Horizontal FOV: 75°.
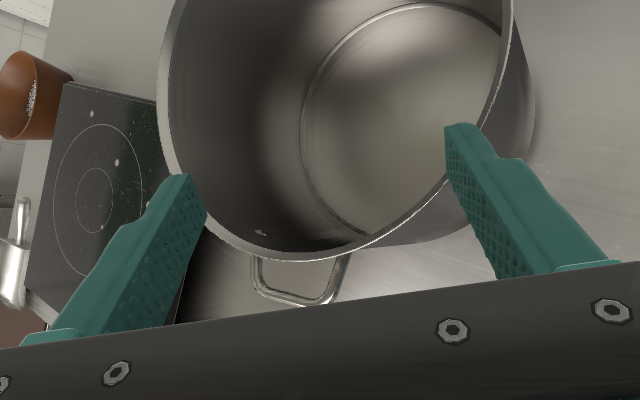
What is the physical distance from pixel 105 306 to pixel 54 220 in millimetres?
618

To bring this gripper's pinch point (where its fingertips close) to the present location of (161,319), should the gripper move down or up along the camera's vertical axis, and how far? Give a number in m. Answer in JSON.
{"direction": "down", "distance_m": 0.043}

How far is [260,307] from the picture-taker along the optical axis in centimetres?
49.0

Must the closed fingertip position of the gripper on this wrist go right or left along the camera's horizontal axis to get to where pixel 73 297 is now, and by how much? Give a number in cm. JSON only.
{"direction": "left", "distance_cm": 6.0}

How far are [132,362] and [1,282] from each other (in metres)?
0.92

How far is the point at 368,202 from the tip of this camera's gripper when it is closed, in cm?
27.2

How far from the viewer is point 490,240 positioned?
4.13 inches

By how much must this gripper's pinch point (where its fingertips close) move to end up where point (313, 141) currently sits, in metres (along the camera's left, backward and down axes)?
(0.006, -0.306, -0.055)

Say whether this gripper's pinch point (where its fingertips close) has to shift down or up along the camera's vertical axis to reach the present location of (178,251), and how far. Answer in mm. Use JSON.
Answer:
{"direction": "down", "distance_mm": 26}

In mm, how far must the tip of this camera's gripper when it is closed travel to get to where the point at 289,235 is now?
170

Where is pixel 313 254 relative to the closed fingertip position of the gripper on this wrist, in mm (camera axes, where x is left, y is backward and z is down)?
(3, -84, 41)

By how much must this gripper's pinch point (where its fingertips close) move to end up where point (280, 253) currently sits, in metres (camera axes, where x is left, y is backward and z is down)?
(0.023, -0.096, 0.042)

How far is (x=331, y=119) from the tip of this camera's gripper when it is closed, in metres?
0.31

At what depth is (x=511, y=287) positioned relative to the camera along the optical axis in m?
0.06

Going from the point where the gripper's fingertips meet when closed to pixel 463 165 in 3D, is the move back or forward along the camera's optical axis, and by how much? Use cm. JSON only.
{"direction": "back", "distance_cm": 3.2}

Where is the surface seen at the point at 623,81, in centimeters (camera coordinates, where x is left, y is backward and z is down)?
(-23.3, -32.0, -9.1)

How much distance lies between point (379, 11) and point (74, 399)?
0.43 m

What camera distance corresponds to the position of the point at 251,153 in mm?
386

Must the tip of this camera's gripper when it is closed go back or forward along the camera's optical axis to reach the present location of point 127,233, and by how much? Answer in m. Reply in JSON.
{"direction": "back", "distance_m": 0.030}

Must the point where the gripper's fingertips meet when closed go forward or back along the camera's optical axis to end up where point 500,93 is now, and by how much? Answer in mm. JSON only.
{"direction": "forward", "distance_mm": 55}
